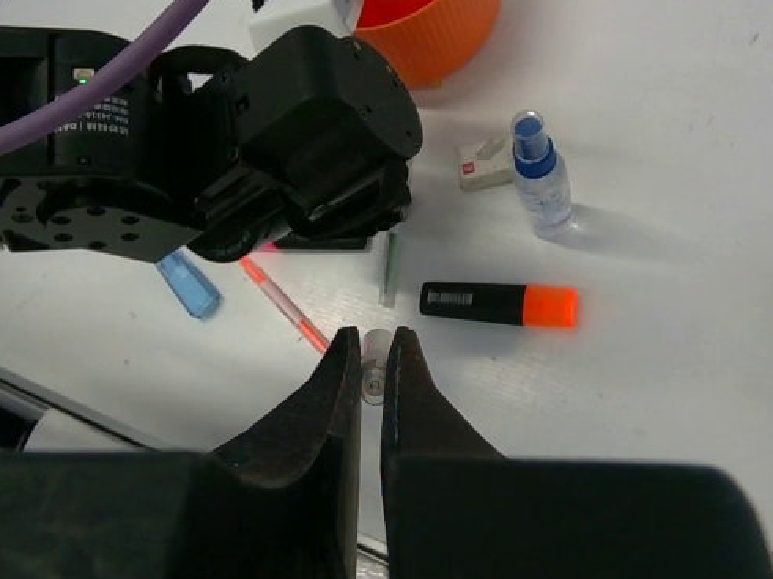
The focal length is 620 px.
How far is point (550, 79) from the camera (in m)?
0.462
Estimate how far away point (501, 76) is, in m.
0.477
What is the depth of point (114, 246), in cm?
24.9
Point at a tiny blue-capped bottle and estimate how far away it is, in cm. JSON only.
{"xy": [540, 170], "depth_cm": 33.8}
